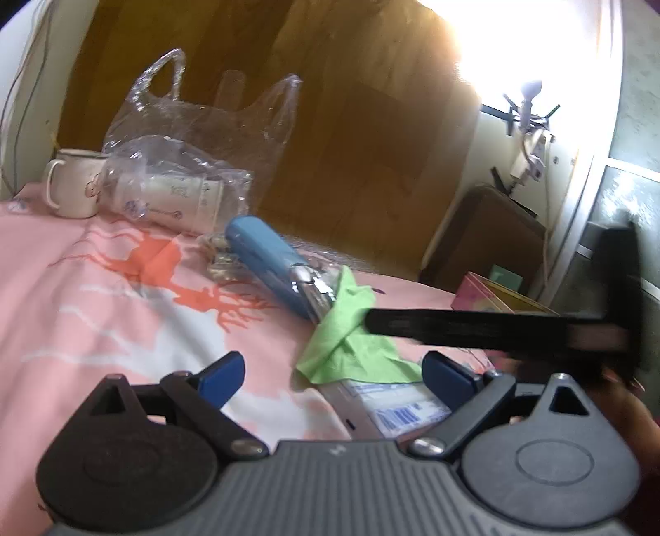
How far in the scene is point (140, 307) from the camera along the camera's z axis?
20.2cm

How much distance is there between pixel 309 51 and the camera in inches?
15.37

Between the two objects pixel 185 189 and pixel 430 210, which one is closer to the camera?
pixel 185 189

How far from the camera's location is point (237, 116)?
408mm

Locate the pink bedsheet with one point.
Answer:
(83, 288)

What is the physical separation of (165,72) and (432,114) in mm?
467

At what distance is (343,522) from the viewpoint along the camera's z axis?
39 mm

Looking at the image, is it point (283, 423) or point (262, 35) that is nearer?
point (283, 423)

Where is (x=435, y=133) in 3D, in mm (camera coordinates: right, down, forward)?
(180, -277, 502)

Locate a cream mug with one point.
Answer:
(76, 183)

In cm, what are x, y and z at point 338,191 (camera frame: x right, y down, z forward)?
(0.0, -15.8, 51.5)

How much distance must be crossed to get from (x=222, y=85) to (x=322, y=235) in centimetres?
31.2

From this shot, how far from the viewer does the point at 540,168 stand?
21.07 inches

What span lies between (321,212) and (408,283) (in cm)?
20.6

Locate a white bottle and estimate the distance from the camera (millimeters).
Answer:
(177, 198), 358 millimeters

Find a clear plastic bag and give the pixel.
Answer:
(198, 136)

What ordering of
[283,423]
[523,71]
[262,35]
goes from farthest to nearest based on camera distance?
[523,71] → [262,35] → [283,423]

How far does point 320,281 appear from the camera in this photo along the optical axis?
0.284 m

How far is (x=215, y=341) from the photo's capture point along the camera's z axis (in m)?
0.207

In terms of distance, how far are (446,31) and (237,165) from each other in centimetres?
47.8

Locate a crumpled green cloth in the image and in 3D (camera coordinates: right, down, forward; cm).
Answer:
(351, 342), at (1.0, 4.6, 23.3)

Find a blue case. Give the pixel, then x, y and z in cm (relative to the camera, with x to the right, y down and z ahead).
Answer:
(268, 264), at (-6.8, -1.8, 29.8)

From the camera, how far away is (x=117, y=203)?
0.311 meters
